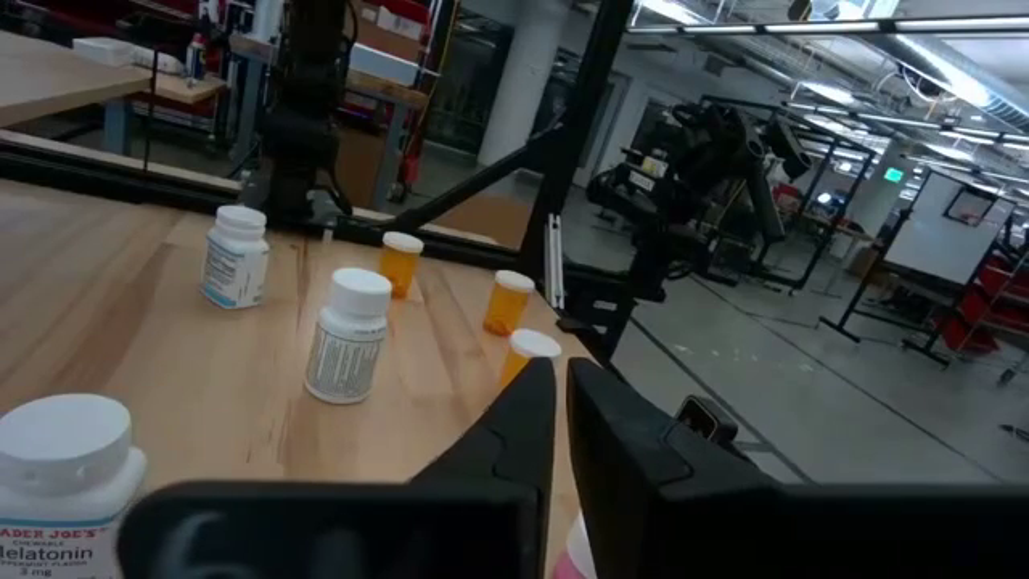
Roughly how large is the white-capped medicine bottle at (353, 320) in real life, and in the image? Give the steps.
Physical size ≈ 10.4 cm
Endpoints: (333, 403), (366, 270)
Apparent size = sqrt((366 - 333)^2 + (403 - 270)^2) = 137 px
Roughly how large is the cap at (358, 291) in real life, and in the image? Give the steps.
Physical size ≈ 4.1 cm
Endpoints: (332, 291), (391, 291)
Apparent size = 391 - 332 = 59 px
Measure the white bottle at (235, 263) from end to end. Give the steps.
Physical size ≈ 9.2 cm
Endpoints: (230, 308), (243, 206)
Apparent size = sqrt((243 - 230)^2 + (308 - 206)^2) = 103 px
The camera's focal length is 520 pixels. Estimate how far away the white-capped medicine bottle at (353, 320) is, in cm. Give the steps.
Depth = focal length * physical size / apparent size = 520 * 10.4 / 137 = 39.5 cm
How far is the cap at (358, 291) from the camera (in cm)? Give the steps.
Depth = focal length * physical size / apparent size = 520 * 4.1 / 59 = 36.1 cm
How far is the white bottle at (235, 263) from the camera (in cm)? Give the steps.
Depth = focal length * physical size / apparent size = 520 * 9.2 / 103 = 46.4 cm
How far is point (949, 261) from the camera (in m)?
4.17
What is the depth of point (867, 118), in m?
4.70
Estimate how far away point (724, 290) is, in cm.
523.0
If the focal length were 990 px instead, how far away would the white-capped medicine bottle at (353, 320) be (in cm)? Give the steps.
Depth = focal length * physical size / apparent size = 990 * 10.4 / 137 = 75.2 cm
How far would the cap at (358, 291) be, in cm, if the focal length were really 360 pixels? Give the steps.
Depth = focal length * physical size / apparent size = 360 * 4.1 / 59 = 25.0 cm
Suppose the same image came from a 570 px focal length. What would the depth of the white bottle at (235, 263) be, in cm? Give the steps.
Depth = focal length * physical size / apparent size = 570 * 9.2 / 103 = 50.9 cm
